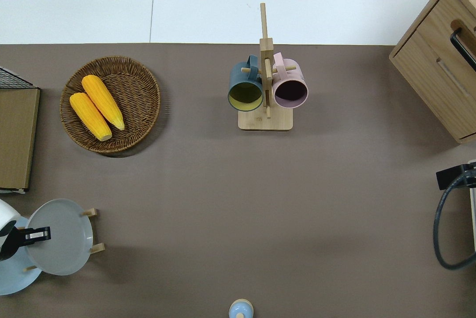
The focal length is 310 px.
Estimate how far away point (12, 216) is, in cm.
52.5
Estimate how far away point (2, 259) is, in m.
0.567
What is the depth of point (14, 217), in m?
0.527
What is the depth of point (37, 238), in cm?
66.0
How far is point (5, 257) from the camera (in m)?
0.568
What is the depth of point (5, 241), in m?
0.554
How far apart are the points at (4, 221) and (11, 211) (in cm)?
1.9
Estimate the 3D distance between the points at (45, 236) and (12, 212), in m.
0.120
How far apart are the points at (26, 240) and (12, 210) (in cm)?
10.5
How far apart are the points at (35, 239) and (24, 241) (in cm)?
6.3
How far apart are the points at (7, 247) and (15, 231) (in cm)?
3.4
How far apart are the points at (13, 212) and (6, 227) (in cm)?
2.6
